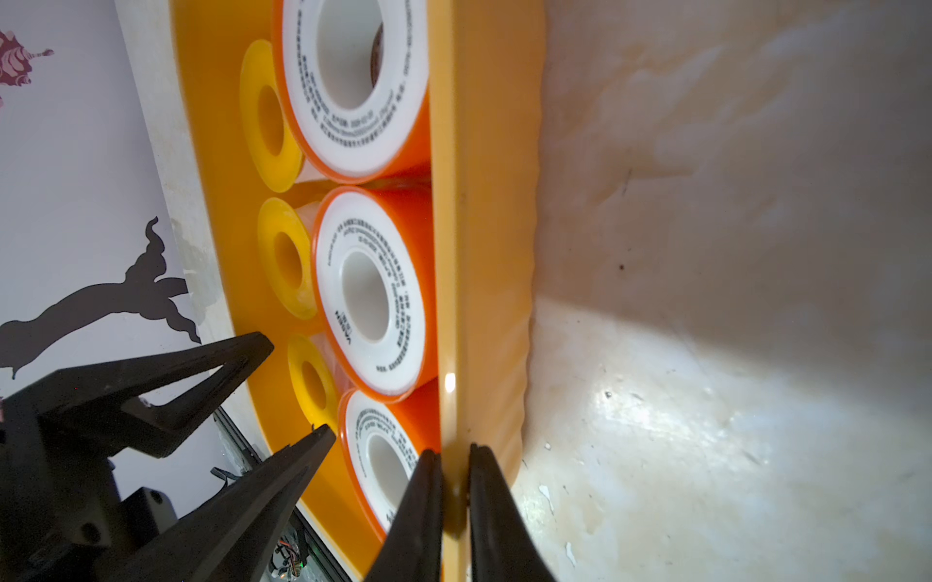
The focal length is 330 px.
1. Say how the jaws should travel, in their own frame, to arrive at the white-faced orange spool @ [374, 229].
2.7 cm to the left; 5.5 cm up; 3.8 cm forward
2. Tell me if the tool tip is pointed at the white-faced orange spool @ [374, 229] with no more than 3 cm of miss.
no
